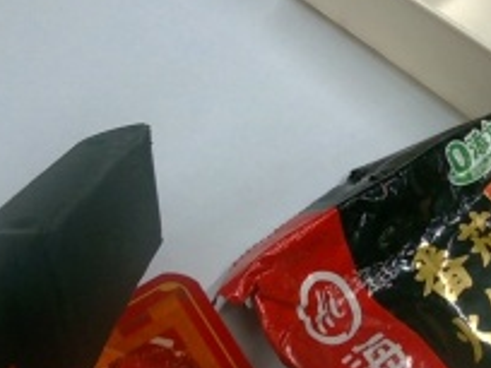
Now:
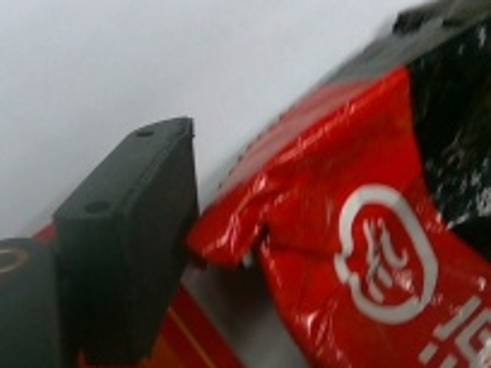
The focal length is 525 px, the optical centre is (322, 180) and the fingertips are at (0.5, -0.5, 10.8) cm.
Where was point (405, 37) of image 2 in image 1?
[352, 185]
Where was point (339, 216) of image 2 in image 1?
[301, 285]
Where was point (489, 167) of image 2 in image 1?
[400, 260]
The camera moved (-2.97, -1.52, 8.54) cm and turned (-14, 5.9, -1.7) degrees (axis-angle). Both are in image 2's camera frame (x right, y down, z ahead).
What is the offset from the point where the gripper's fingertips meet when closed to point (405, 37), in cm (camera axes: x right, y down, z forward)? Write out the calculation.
Match in image 1: (352, 185)
Lens distortion: small
With the camera's turn undone = (352, 185) rotated by (14, -5.9, 1.7) degrees = (299, 54)
Shift in x = 299 - 405 = -106 px
Pixels from centre = 299 - 322 = -23 px
Depth = (focal length × move right - pixels from centre × move ahead) / shift = (525 × (-2.97) - (-23) × 8.54) / (-106) = (-1559.25 - (-196.42)) / (-106) = -1362.83 / (-106) = 12.9 cm
Right of the camera = (x - centre x) × depth / focal length = (405 - 322) × 12.9 / 525 = 2.0 cm
Down from the camera = (y - centre y) × depth / focal length = (37 - 180) × 12.9 / 525 = -3.5 cm
From the fingertips = (right, down, depth) - fingertips = (2.0, -3.5, 12.9) - (0.5, -0.5, 10.8) = (1.5, -3.0, 2.1) cm
Would the fingertips close on that exact spot? no
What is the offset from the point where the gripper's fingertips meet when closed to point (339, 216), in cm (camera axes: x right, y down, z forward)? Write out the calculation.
Match in image 1: (301, 285)
Lens distortion: small
With the camera's turn undone = (301, 285) rotated by (14, -5.9, 1.7) degrees = (246, 154)
Shift in x = 246 - 339 = -93 px
Pixels from centre = 246 - 322 = -76 px
Depth = (focal length × move right - pixels from centre × move ahead) / shift = (525 × (-2.97) - (-76) × 8.54) / (-93) = (-1559.25 - (-649.04)) / (-93) = -910.21 / (-93) = 9.8 cm
Right of the camera = (x - centre x) × depth / focal length = (339 - 322) × 9.8 / 525 = 0.3 cm
Down from the camera = (y - centre y) × depth / focal length = (216 - 180) × 9.8 / 525 = 0.7 cm
From the fingertips = (right, down, depth) - fingertips = (0.3, 0.7, 9.8) - (0.5, -0.5, 10.8) = (-0.2, 1.2, -1.0) cm
Would the fingertips close on that exact spot? yes
